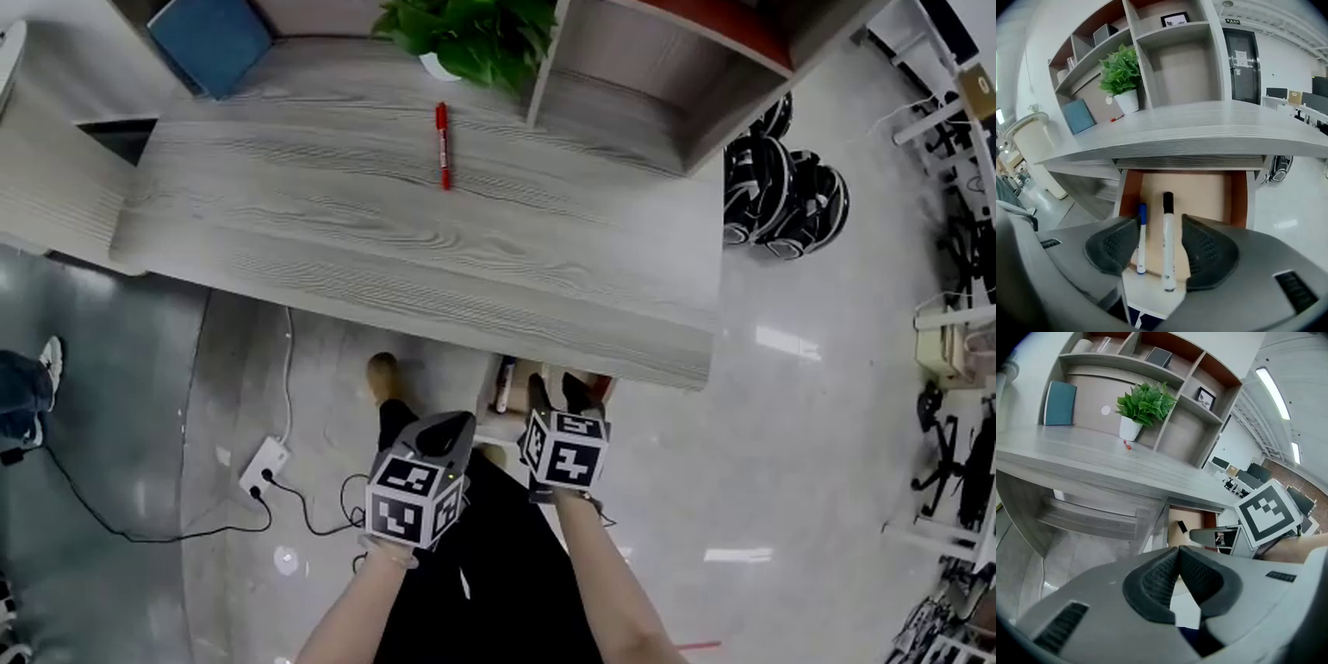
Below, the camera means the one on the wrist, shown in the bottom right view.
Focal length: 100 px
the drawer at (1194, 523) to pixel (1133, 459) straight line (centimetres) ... 26.6
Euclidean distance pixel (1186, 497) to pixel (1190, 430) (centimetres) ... 50.1
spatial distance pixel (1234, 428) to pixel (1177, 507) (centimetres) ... 423.9
